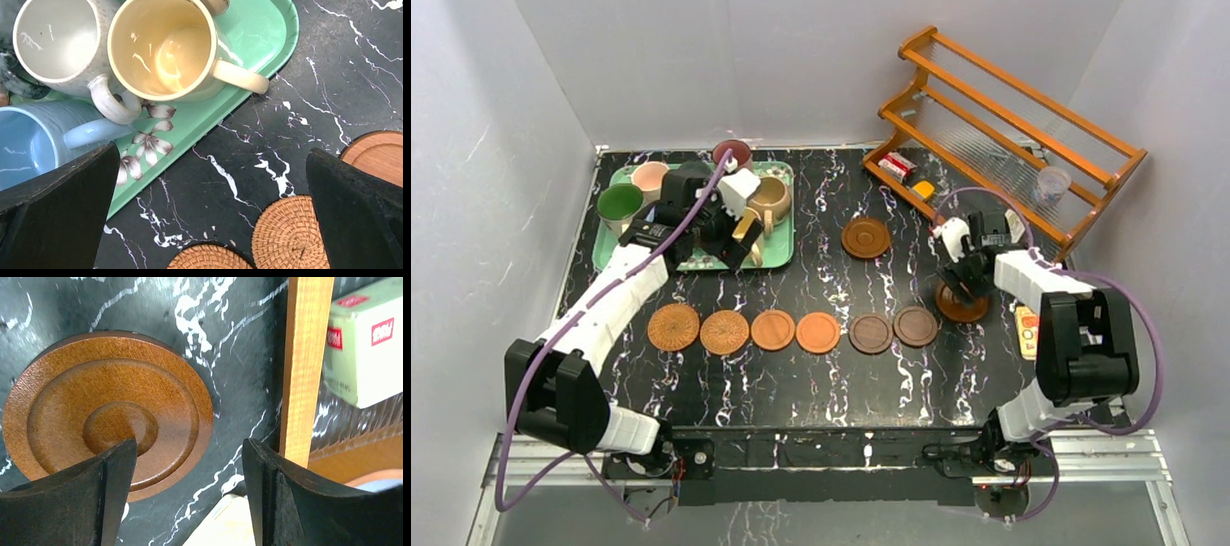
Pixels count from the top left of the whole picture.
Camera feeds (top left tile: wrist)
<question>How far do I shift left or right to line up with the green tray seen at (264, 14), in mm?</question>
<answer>Best guess: 49 millimeters right.</answer>
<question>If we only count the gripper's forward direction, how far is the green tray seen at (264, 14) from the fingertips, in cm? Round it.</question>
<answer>Looks like 18 centimeters.</answer>
